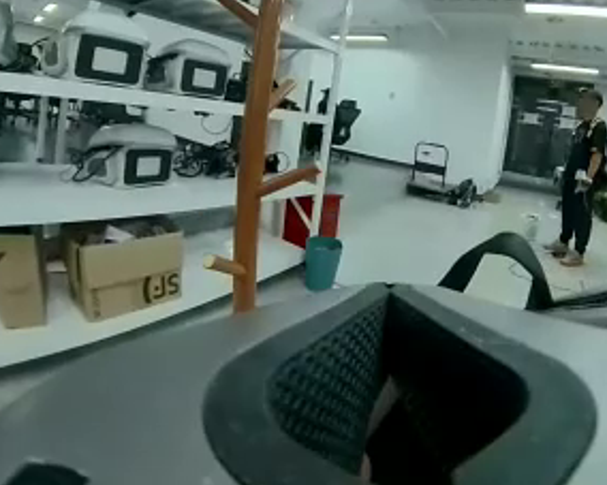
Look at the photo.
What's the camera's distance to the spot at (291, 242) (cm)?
229

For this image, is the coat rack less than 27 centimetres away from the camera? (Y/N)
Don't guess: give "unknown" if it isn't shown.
N.

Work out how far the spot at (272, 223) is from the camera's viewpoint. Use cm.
234

